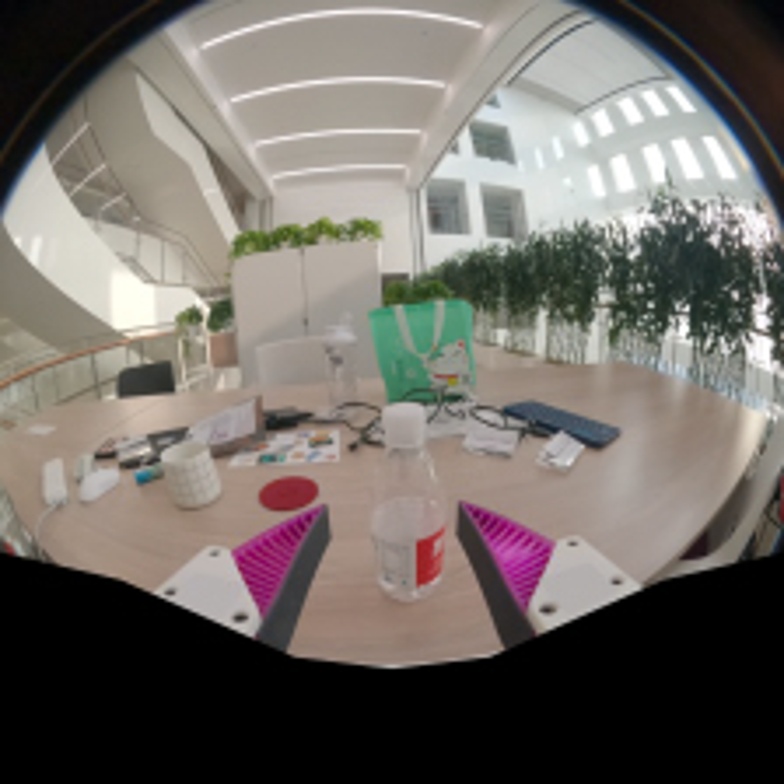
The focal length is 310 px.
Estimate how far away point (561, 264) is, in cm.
254.3
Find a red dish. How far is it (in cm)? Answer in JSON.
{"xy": [288, 495], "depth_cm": 39.1}
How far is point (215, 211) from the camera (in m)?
4.414
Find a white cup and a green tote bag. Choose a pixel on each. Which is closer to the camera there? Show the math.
White cup: at (197, 477), depth: about 33.8 cm
Green tote bag: at (425, 344), depth: about 73.5 cm
Comparison: 33.8 < 73.5
Closer to the camera: white cup
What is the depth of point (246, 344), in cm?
284.3
